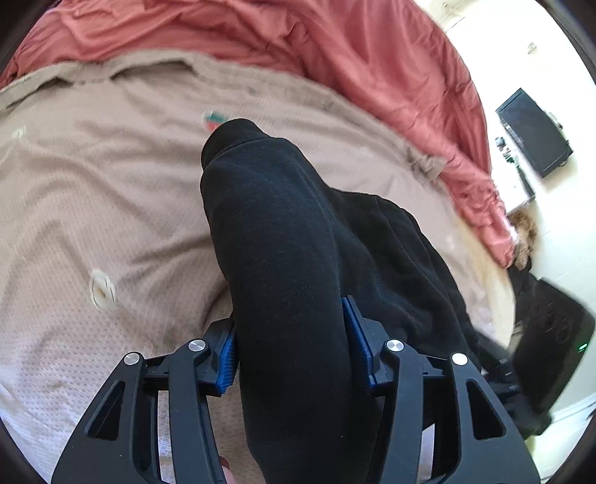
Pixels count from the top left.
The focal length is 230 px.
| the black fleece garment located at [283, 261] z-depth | 0.094 m |
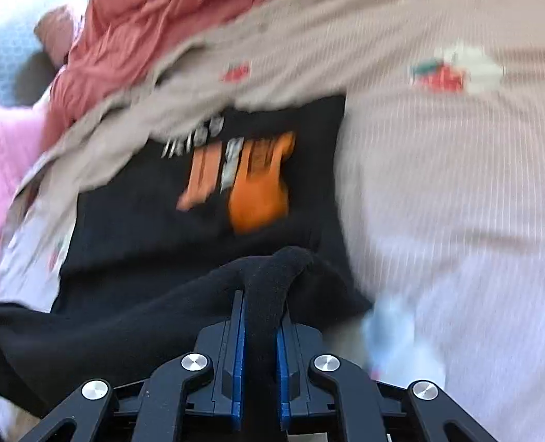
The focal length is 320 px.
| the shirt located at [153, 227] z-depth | 0.306 m |
